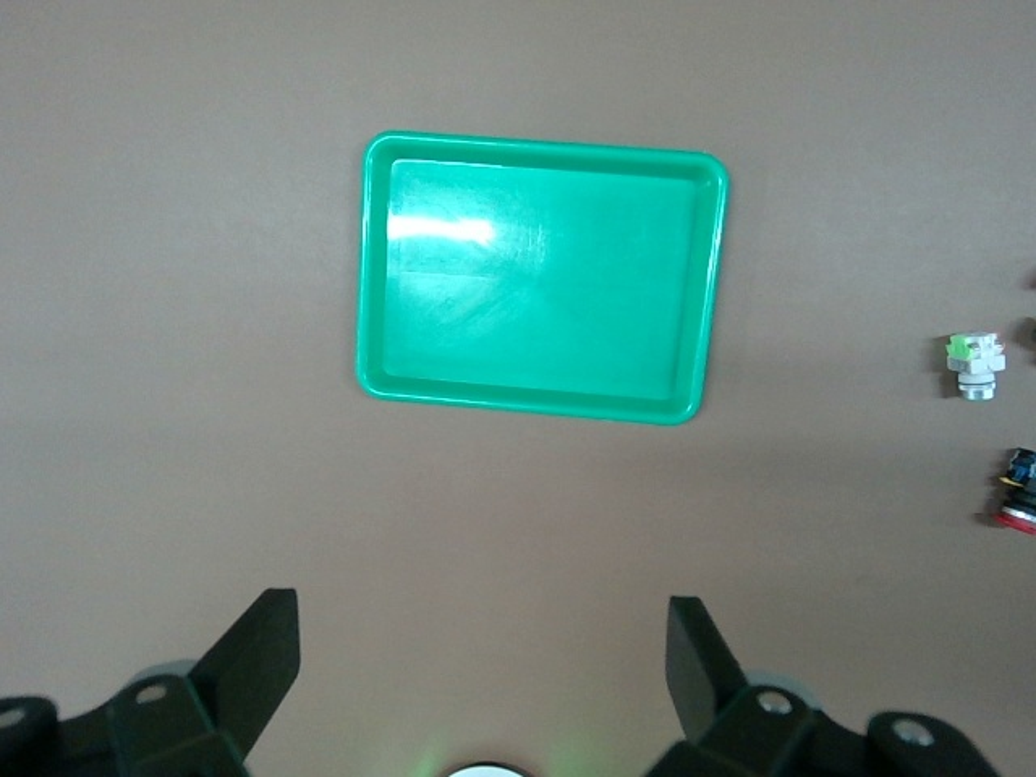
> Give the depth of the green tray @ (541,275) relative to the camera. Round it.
approximately 61 centimetres
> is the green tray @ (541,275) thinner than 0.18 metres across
no
